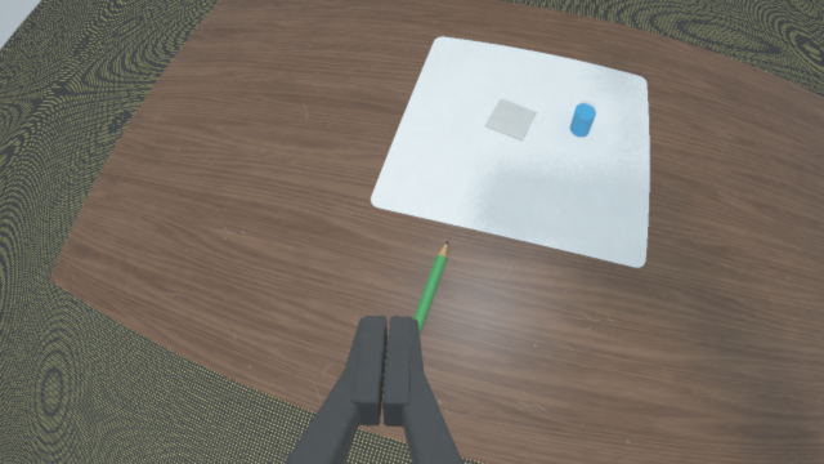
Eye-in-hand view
Before approaching the cylinder at [582, 120], how far must I move horizontally and vertically to be lined up? Use a full sentence. -> Relative to where the gripper currently aims, the cylinder at [582, 120] lies 7.2in to the right and 0.2in up.
Looking at the image, is the tile at [510, 119] situated on the gripper's left or right? Use a full sentence. -> The tile at [510, 119] lies to the gripper's right.
How far does the hand need to go straight ahead to be even with the cylinder at [582, 120]? Use a full sentence. -> The axial distance from the jaws to the cylinder at [582, 120] is 12.3in.
Am I to the right of the pen at [430, 286], meaning I should slide left? (yes/no) -> No.
quick check: pixel [180, 253] left or right of the tool tip
Use a full sentence. -> Relative to the gripper, pixel [180, 253] is on the left.
Along the approach vector, what's the offset from the TCP to the pen at [430, 286]? Use a full sentence. -> To be level with the pen at [430, 286], the gripper must still advance 7.9in.
